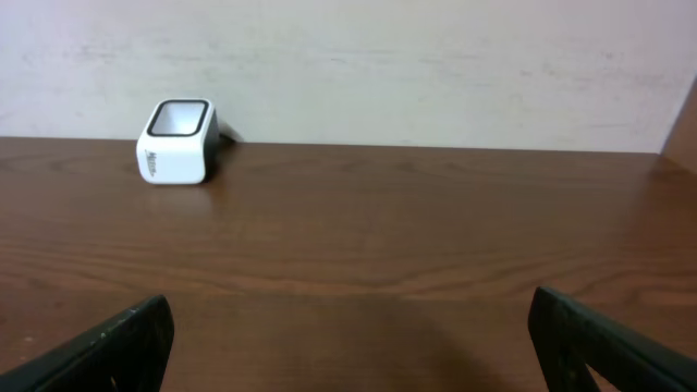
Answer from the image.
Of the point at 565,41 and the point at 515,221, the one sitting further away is the point at 565,41.
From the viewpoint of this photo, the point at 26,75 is 58 cm away.
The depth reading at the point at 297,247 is 38 cm.
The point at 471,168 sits 55 cm from the camera.
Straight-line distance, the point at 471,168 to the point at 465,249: 20 cm.
